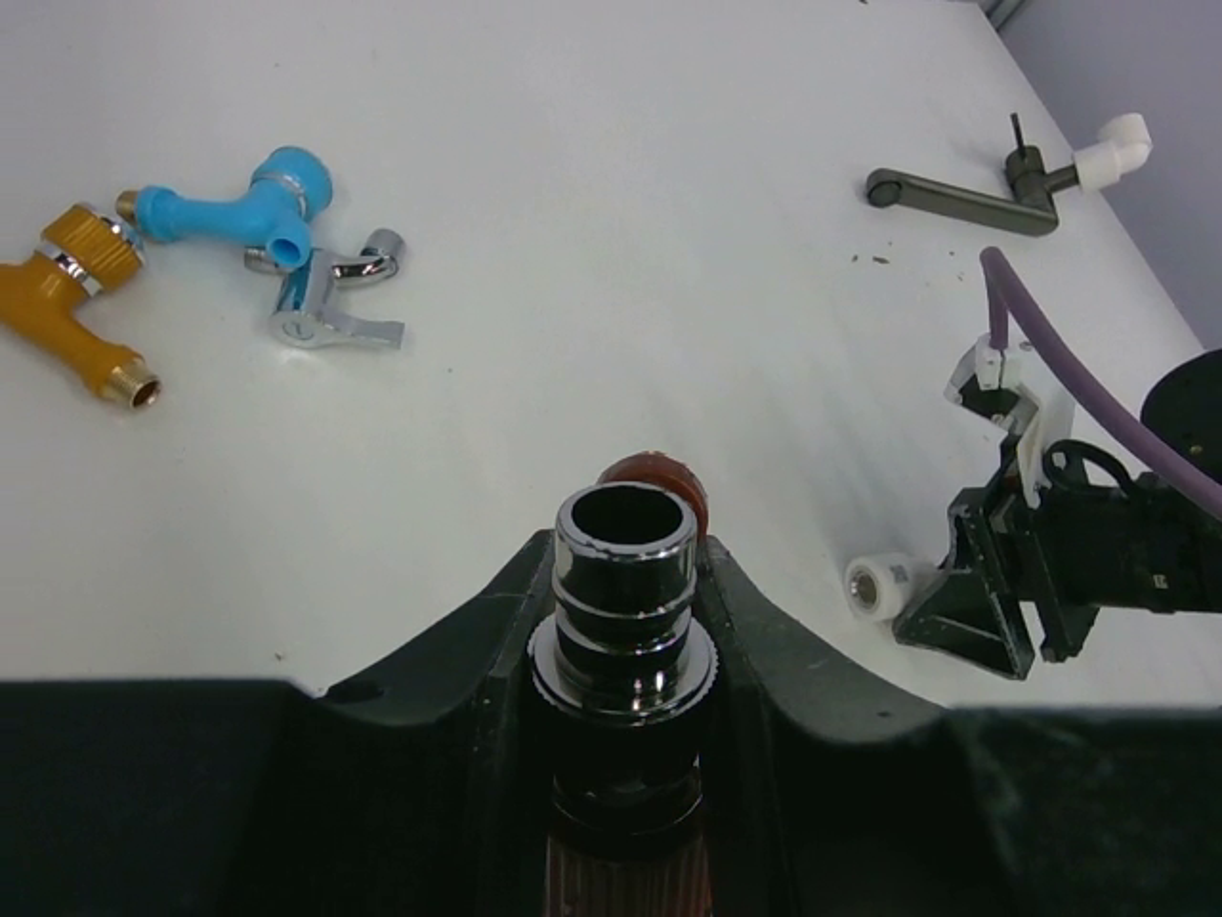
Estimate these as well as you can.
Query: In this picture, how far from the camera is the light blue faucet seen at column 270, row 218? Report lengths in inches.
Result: Approximately 14.8 inches
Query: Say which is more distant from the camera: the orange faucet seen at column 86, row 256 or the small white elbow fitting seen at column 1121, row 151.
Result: The small white elbow fitting
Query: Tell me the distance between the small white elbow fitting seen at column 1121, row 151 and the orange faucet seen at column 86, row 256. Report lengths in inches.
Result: Approximately 29.6 inches
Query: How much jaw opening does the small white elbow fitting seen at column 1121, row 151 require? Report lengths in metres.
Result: Approximately 0.041 metres
